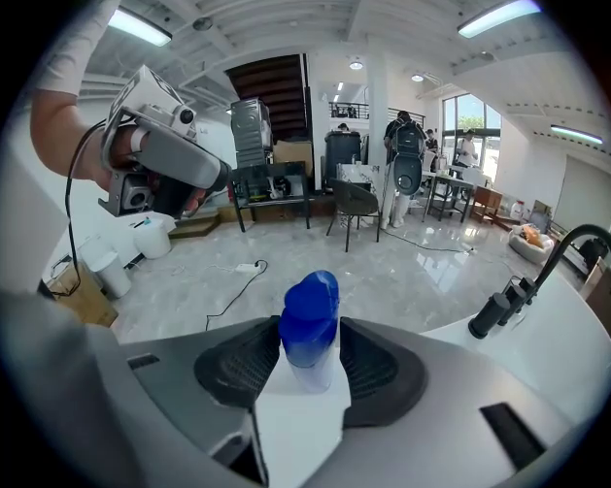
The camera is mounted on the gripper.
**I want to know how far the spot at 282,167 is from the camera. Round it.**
166 centimeters

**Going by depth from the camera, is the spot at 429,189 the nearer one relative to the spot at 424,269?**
no

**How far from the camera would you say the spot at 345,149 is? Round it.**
211 centimeters

